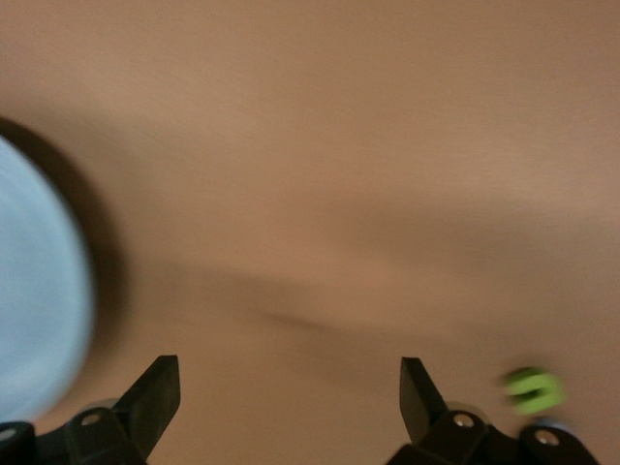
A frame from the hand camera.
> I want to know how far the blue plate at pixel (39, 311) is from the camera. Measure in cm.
Roughly 22.8 cm.
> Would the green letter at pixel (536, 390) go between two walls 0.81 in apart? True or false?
False.
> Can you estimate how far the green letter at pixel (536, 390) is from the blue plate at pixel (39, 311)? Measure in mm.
Roughly 307 mm.
